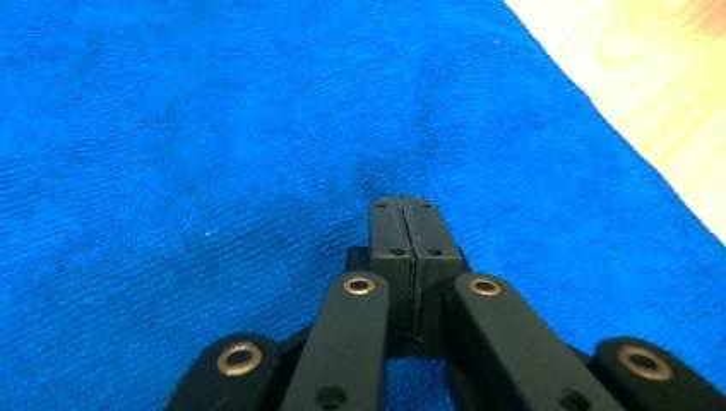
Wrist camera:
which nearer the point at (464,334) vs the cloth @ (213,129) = point at (464,334)
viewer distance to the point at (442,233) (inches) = 3
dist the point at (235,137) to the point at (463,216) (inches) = 3
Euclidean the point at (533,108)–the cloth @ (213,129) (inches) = 5
